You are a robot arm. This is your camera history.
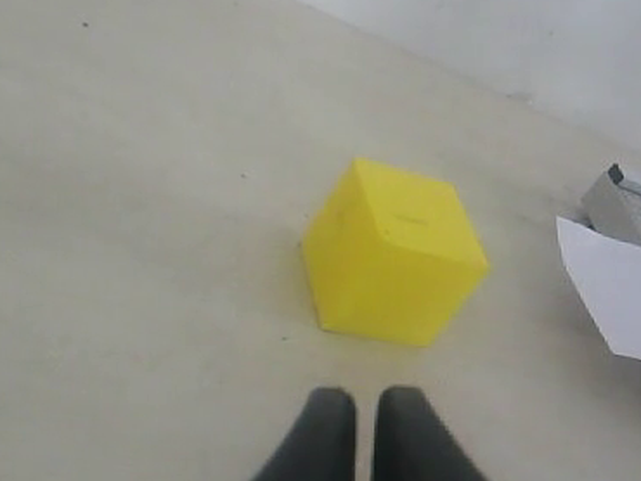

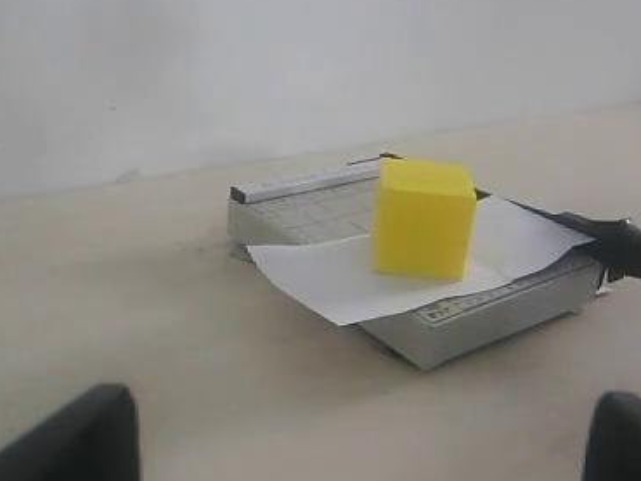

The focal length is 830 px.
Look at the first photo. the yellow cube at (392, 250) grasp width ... 9.3cm
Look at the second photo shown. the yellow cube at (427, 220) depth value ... 53.7cm
